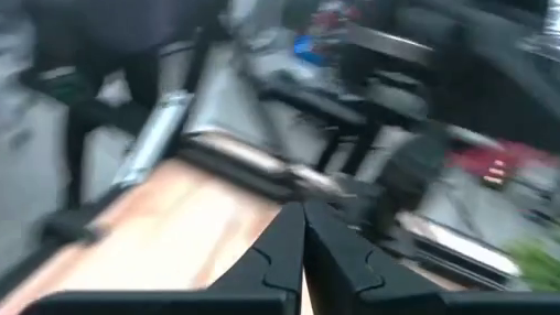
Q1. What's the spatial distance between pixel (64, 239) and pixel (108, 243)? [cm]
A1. 4.7

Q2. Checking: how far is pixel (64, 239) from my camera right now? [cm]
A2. 39.6

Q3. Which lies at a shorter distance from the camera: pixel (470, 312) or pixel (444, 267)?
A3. pixel (470, 312)

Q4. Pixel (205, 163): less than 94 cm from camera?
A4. yes

